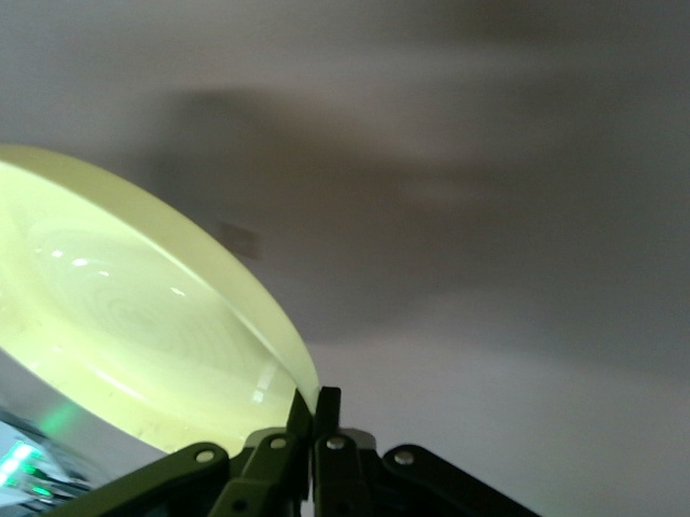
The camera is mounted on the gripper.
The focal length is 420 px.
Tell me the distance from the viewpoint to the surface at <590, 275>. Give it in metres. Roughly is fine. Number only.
0.20
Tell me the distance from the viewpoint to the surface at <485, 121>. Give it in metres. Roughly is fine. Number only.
0.18
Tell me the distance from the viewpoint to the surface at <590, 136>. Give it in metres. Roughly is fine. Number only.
0.17
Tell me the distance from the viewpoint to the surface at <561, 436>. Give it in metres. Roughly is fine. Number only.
0.28
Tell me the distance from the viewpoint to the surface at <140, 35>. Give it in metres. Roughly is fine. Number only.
0.21
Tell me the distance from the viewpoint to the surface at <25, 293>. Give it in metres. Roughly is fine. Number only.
0.19
